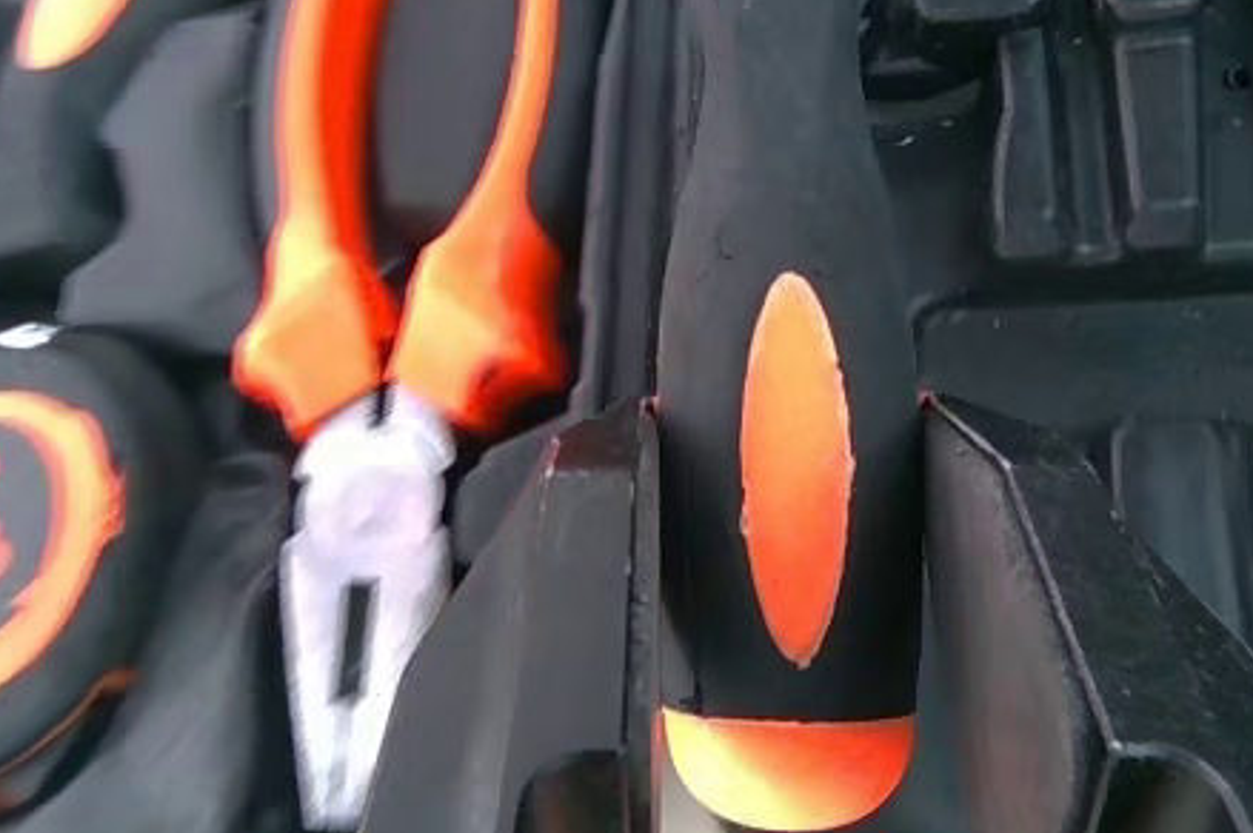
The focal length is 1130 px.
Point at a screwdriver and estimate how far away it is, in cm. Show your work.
Position in the image: (783, 403)
Edges: (659, 363), (910, 358)
Span in pixels = sqrt((910 - 659)^2 + (363 - 358)^2) = 251 px
Physical span: about 2.0 cm
Distance from the camera = focal length * physical span / span in pixels = 1130 * 2.0 / 251 = 9.0 cm
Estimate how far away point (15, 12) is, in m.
0.183
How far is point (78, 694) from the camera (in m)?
0.133
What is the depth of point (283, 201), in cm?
14.8
